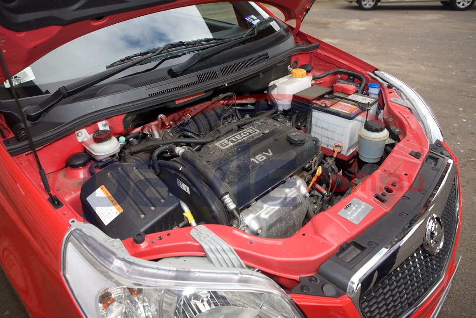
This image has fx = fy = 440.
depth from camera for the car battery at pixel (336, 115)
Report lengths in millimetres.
1543 millimetres

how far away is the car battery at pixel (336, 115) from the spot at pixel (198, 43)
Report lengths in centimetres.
56.4 centimetres

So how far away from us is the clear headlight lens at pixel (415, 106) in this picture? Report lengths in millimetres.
1660 millimetres

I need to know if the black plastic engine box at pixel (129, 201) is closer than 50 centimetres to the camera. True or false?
false

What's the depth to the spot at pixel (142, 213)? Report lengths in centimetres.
121.7 centimetres

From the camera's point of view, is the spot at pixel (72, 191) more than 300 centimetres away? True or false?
false

